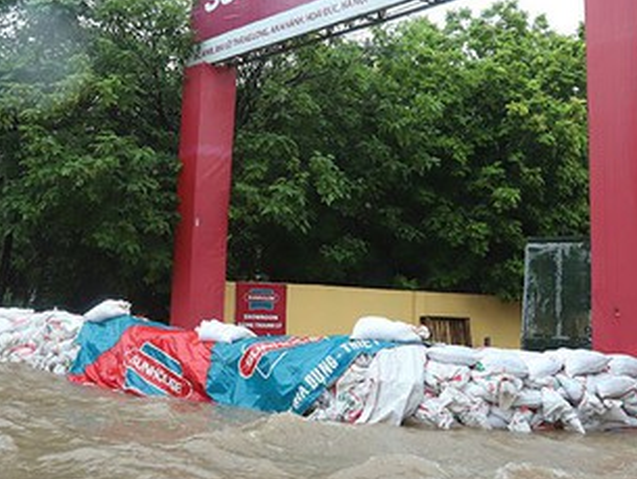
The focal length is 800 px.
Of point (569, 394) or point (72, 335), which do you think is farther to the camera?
point (72, 335)

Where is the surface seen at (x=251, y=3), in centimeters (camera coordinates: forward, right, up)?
(1331, -114, 403)

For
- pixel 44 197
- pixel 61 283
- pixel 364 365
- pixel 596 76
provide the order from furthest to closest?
pixel 61 283
pixel 44 197
pixel 596 76
pixel 364 365

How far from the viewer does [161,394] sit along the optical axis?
841cm

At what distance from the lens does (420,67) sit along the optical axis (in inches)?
664

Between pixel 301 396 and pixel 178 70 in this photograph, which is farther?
pixel 178 70

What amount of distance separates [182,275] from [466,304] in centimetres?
598

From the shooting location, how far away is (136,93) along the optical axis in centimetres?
1470

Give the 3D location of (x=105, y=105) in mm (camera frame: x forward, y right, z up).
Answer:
(13330, -3682, 2307)

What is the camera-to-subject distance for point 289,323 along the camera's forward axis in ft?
48.1

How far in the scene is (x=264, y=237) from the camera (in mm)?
16969

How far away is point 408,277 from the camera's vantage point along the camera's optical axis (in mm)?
17699

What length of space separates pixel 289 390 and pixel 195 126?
7321mm

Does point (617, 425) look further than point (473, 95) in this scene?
No

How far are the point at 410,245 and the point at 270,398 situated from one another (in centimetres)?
1007

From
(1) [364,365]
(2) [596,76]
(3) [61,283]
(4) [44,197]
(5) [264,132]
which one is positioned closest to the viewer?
(1) [364,365]

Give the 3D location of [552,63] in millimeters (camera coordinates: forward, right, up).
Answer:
(17908, 5056, 3864)

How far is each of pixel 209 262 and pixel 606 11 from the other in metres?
7.56

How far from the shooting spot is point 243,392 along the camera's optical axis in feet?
26.0

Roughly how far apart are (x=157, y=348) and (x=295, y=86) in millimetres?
7728

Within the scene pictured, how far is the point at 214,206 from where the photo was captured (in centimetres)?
1373

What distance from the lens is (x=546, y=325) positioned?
11714mm

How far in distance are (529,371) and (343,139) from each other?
882 centimetres
